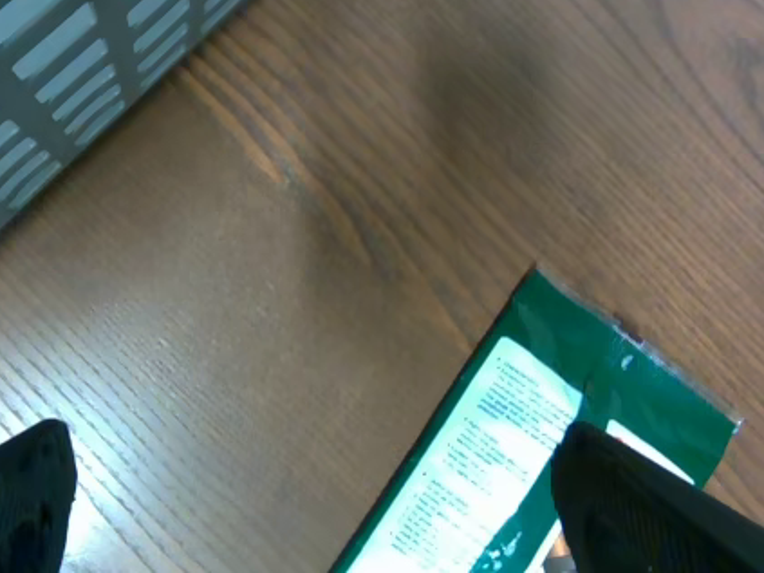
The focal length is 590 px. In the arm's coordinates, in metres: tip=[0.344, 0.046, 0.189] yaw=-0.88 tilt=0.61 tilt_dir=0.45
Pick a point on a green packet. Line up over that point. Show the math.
Green packet: pixel (463, 517)
Spot straight below the gripper: (242, 369)
Gap right in the image ≈ 0.108 m
Gap up in the image ≈ -0.070 m
Image right, in the arm's axes = (cos(yaw), sin(yaw)) = (cos(-0.88), sin(-0.88)) = (0.637, -0.771)
Image up, in the arm's axes = (-sin(yaw), cos(yaw)) = (0.771, 0.637)
Move = gap right · image right + gap up · image up = 0.108 · (0.637, -0.771) + (-0.070) · (0.771, 0.637) = (0.015, -0.128) m
Goal = tip + move = (0.344, 0.046) + (0.015, -0.128) = (0.359, -0.082) m
Distance to move = √(0.015² + (-0.128)²) = 0.129 m
Lined up already (within 0.02 m)? 0.129 ≥ 0.02, so no
